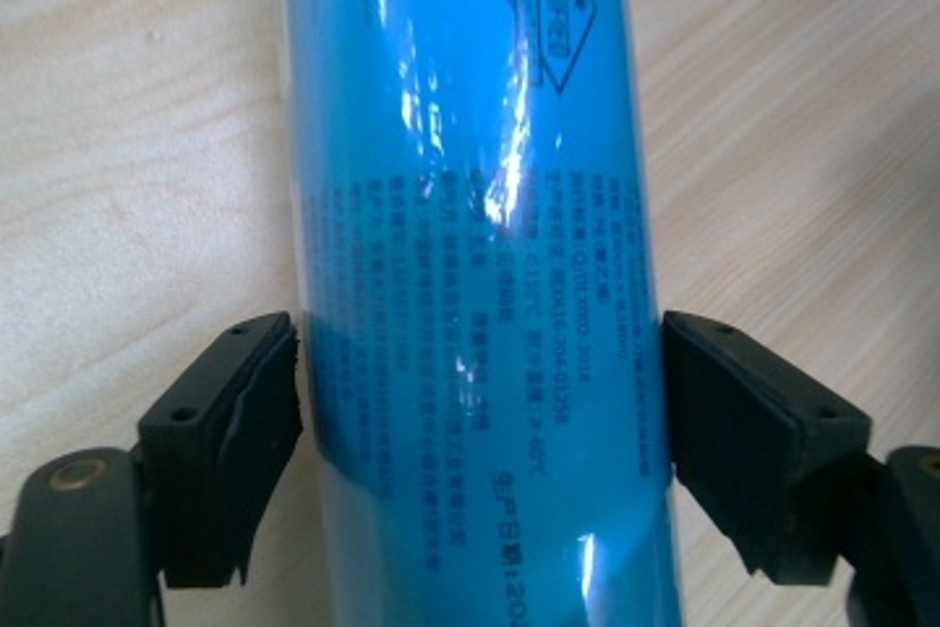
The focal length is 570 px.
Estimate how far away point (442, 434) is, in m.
0.07
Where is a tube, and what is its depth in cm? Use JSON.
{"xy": [481, 262], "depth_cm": 6.5}
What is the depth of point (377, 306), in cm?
6.8
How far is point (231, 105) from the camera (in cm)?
11.5
